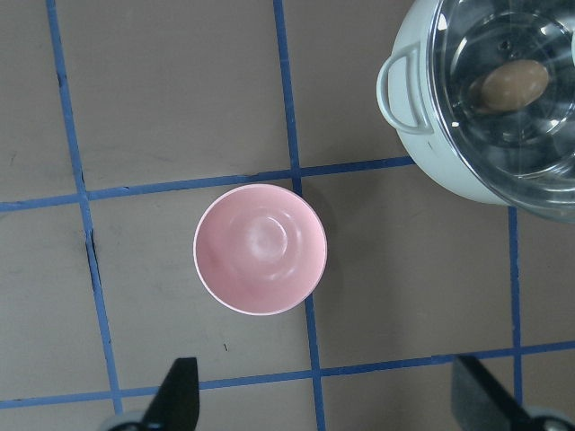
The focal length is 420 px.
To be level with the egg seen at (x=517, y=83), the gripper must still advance 23.3 centimetres.
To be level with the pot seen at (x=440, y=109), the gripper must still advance 17.4 centimetres.
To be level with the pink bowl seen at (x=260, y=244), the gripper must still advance 30.1 centimetres.
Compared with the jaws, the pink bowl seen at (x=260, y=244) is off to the left.
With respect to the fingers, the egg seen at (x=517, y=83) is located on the right.
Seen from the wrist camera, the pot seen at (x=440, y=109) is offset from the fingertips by 10.4 centimetres right.
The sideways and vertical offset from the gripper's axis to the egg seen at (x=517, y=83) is 19.5 centimetres right and 15.6 centimetres up.
